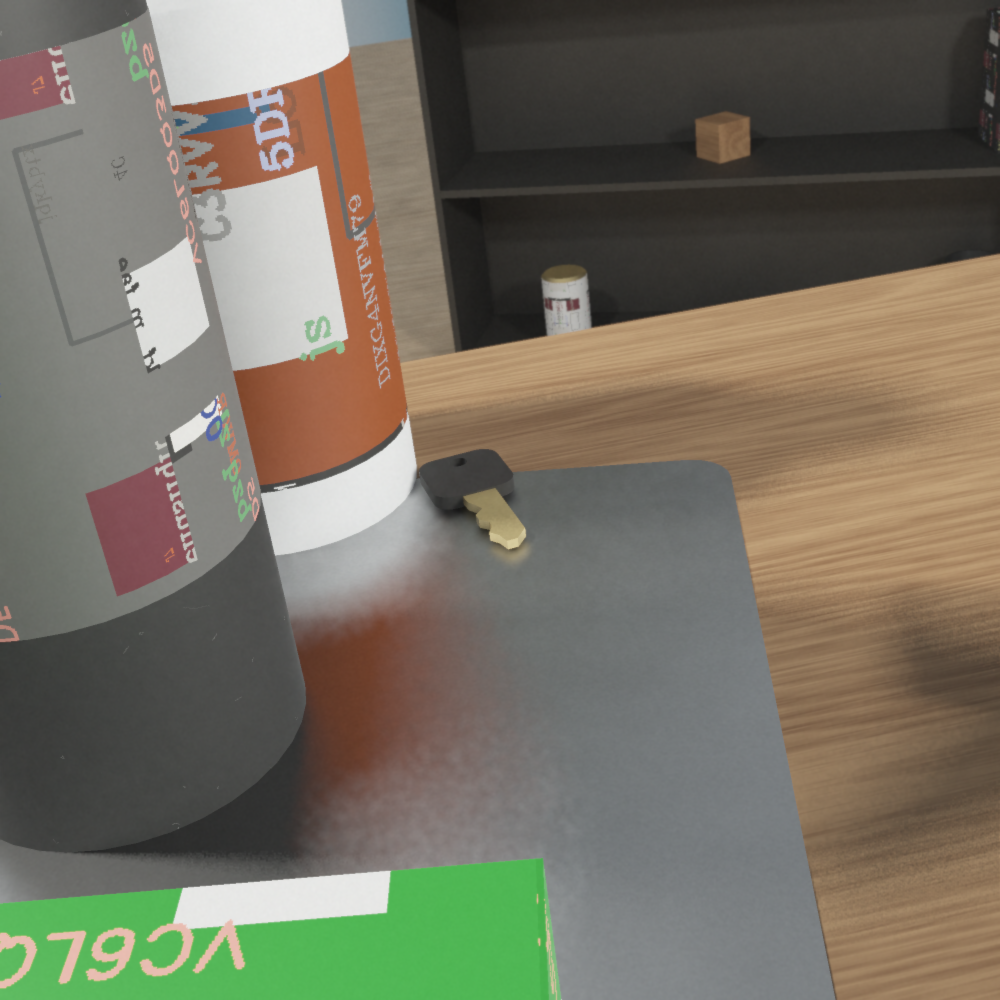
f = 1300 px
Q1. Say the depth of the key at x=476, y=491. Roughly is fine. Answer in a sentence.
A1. That's 11 inches.

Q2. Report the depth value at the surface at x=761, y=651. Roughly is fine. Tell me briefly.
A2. Roughly 9 inches from the viewpoint.

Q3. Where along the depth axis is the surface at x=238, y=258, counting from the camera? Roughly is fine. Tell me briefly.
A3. Roughly 9 inches from the viewpoint.

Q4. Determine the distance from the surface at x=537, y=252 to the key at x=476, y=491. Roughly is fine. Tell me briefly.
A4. Estimated: 71 inches.

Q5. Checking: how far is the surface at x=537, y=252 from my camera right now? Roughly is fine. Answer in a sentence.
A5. It's about 80 inches away.

